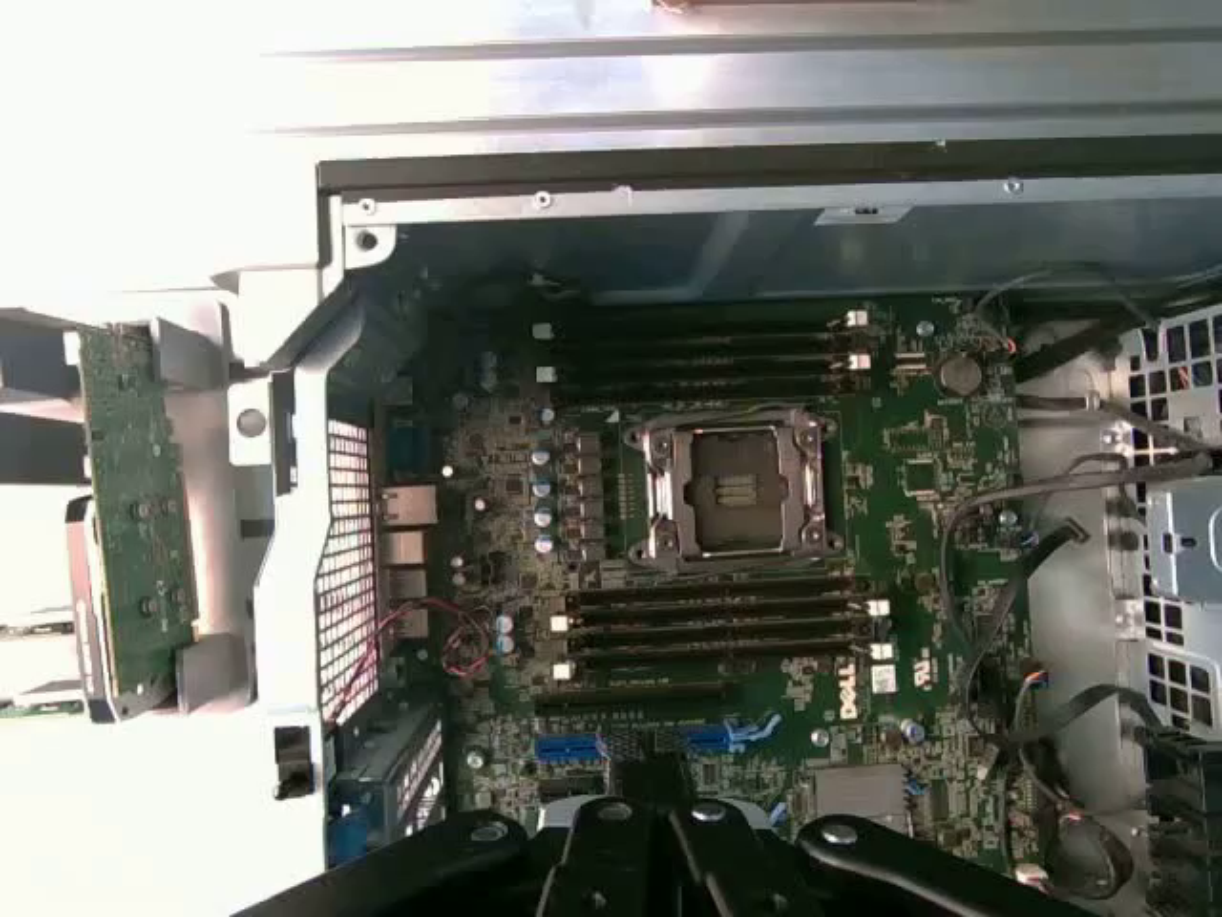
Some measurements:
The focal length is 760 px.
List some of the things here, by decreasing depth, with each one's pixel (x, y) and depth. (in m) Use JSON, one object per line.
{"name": "black cable", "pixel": [1032, 365], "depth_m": 0.380}
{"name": "black cable", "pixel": [1066, 879], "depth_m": 0.361}
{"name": "green circuit board", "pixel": [531, 421], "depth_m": 0.360}
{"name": "black cable", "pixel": [1154, 428], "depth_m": 0.357}
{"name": "black cable", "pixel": [1117, 293], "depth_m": 0.353}
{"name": "black cable", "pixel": [1068, 532], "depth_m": 0.353}
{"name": "black cable", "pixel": [1049, 725], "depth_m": 0.345}
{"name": "black cable", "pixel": [1192, 467], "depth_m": 0.327}
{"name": "green circuit board", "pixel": [142, 532], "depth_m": 0.316}

